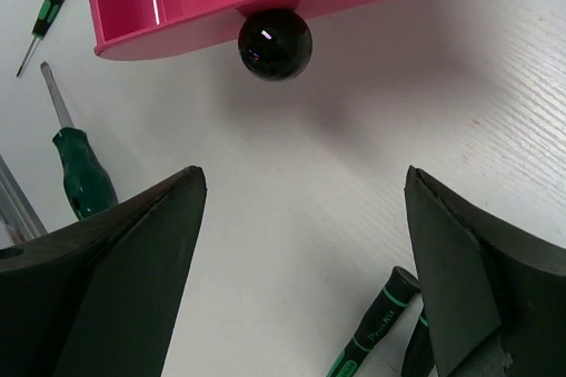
Does the round black knob at (274, 37) lie closer than 13 cm to the tips of the claw?

yes

